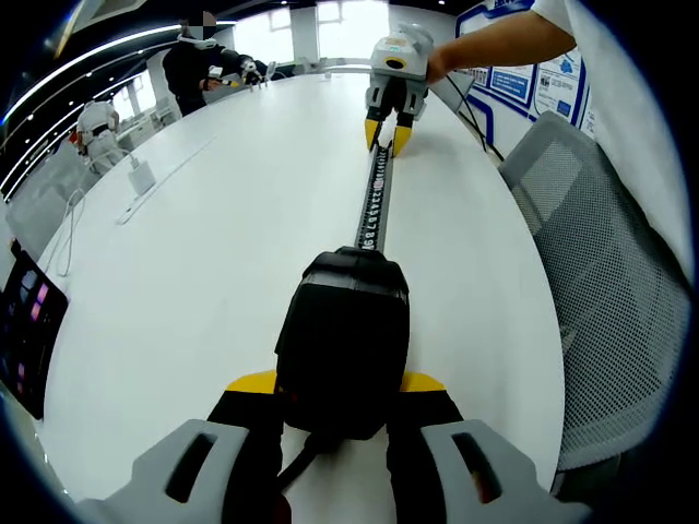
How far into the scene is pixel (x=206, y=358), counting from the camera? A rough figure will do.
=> 0.13 m
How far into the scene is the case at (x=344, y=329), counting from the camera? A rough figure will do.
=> 0.06 m
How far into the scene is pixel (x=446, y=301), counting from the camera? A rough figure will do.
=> 0.16 m
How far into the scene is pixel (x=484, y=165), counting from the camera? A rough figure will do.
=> 0.31 m
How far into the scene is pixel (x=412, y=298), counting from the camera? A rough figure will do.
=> 0.17 m
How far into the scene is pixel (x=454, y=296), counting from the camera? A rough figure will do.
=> 0.17 m
